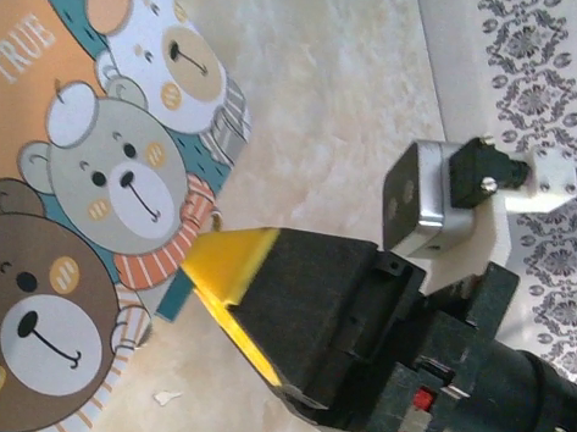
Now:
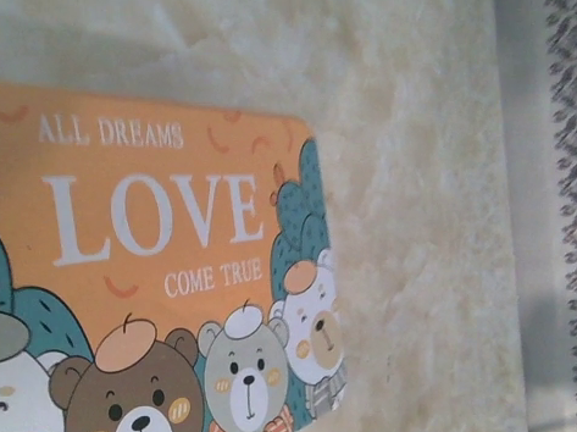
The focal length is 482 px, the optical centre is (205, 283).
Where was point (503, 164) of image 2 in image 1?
[420, 35]
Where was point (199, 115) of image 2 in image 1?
out of view
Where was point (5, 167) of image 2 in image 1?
out of view
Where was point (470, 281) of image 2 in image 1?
hidden
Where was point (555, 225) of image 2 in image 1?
[488, 101]
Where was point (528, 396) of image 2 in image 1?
hidden
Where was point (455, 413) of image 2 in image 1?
hidden
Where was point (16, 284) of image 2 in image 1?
out of view
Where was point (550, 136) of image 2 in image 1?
out of view
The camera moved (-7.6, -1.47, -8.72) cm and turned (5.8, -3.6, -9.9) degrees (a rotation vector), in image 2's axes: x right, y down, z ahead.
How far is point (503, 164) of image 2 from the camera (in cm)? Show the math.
In image 1: (420, 35)
Lens distortion: small
Corrected for the turn = (420, 35) rotated by (-5.8, 3.6, 9.9) degrees = (483, 129)
Disparity in y = 129 - 164 = -35 px
Pixels from centre = 129 - 283 = -154 px
Depth = (focal length * move down - pixels from centre * move ahead) / disparity = (482 * (-1.47) - (-154) * (-8.72)) / (-35) = (-708.54 - 1342.88) / (-35) = -2051.42 / (-35) = 58.6 cm
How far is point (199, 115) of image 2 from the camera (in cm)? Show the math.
In image 1: out of view, so can't triangulate
Estimated depth: about 16.7 cm
